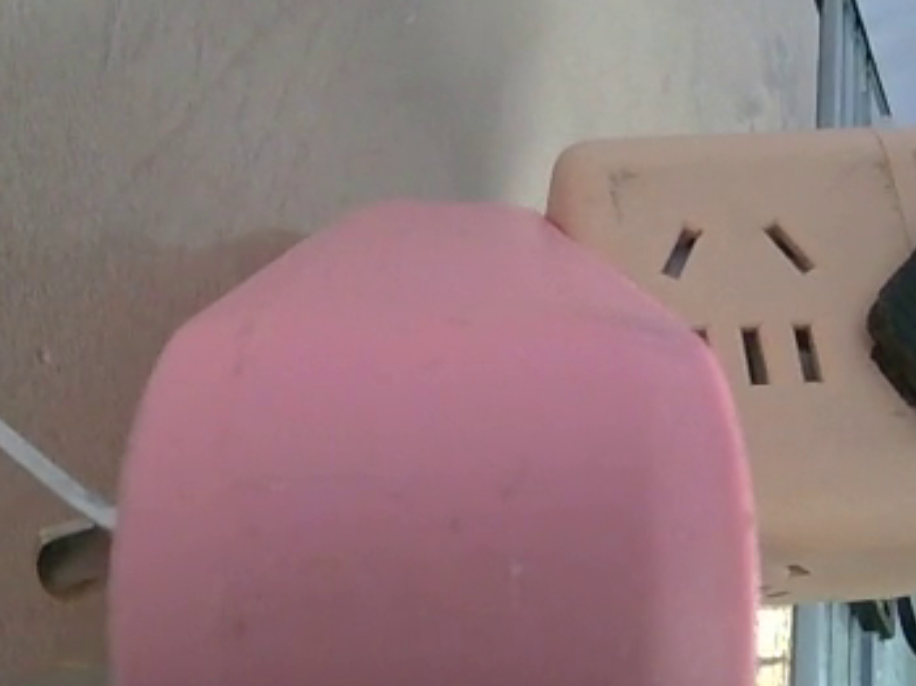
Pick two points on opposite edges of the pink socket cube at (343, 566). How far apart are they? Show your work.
True span ≈ 3.7 cm
Edge pixels: (113, 566), (755, 566)
Apparent span = 755 − 113 = 642 px
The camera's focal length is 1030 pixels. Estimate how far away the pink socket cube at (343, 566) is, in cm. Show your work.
Depth = focal length × true span ÷ apparent span = 1030 × 3.7 ÷ 642 = 5.9 cm
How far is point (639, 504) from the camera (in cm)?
5.9
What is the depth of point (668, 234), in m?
0.133
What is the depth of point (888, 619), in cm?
46.3
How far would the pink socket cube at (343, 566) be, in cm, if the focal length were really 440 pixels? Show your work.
Depth = focal length × true span ÷ apparent span = 440 × 3.7 ÷ 642 = 2.5 cm
